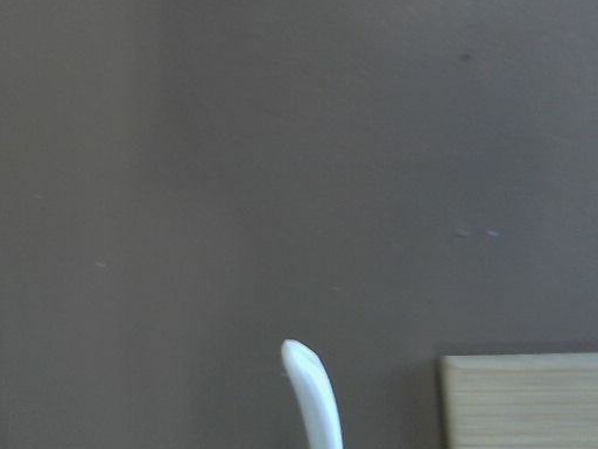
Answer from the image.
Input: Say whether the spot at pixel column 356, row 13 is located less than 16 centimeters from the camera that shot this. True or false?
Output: false
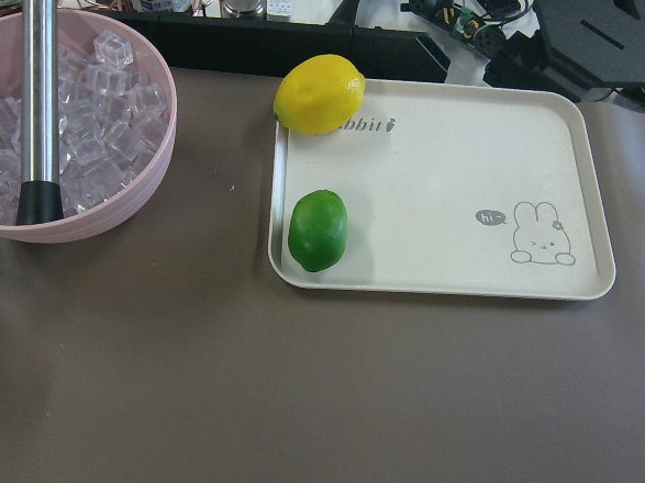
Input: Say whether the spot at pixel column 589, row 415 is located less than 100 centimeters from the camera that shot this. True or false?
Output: true
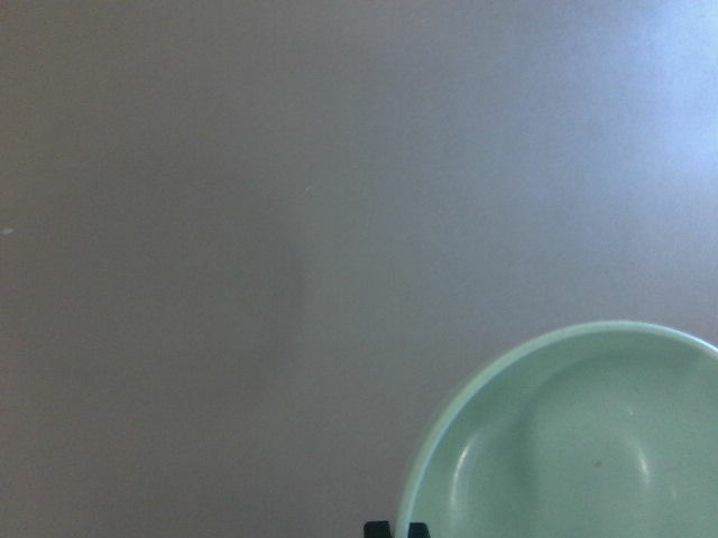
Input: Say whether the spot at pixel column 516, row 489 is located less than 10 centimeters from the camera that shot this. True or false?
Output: false
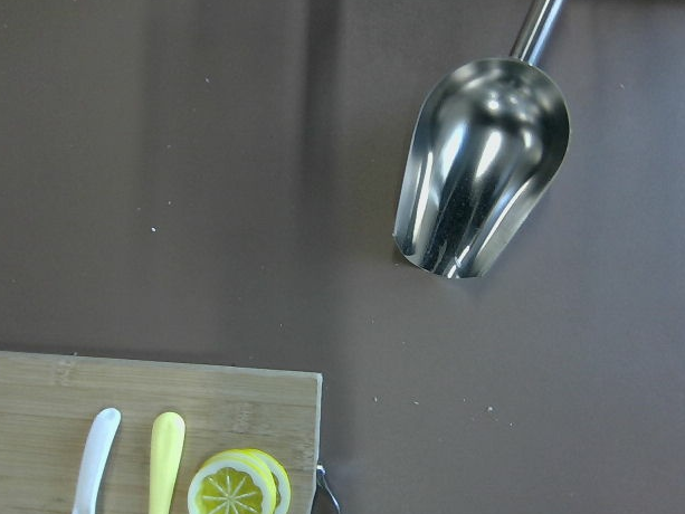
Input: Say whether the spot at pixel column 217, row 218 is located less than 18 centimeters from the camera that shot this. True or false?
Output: false
